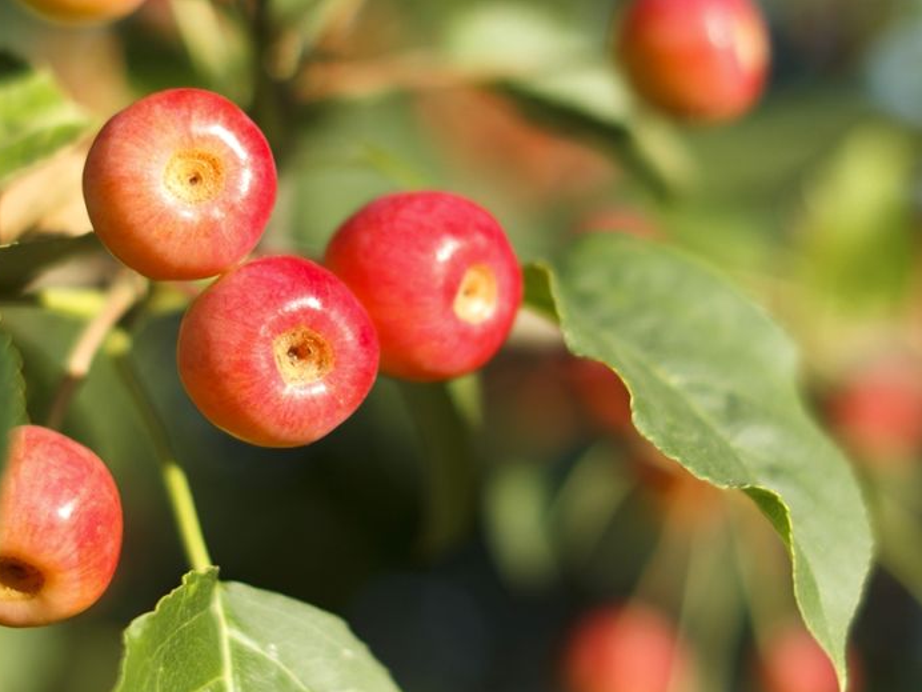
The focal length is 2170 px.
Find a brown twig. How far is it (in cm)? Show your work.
Pixel: (93, 339)
Edges: (45, 423), (135, 274)
Size in the image = sqrt((135 - 45)**2 + (423 - 274)**2) = 174 px
Actual size ~ 1.4 cm
Distance from the camera = focal length * actual size / size in the image = 2170 * 1.4 / 174 = 17.5 cm
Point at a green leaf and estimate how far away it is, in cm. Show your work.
Pixel: (718, 403)
Edges: (584, 239), (862, 587)
Size in the image = sqrt((862 - 584)**2 + (587 - 239)**2) = 445 px
Actual size ~ 3.7 cm
Distance from the camera = focal length * actual size / size in the image = 2170 * 3.7 / 445 = 18.0 cm
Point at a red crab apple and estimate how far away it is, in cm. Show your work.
Pixel: (277, 351)
Edges: (176, 351), (377, 352)
Size in the image = sqrt((377 - 176)**2 + (352 - 351)**2) = 201 px
Actual size ~ 1.5 cm
Distance from the camera = focal length * actual size / size in the image = 2170 * 1.5 / 201 = 16.2 cm
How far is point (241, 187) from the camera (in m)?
0.163
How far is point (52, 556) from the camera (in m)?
0.157
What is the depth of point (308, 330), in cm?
16.1
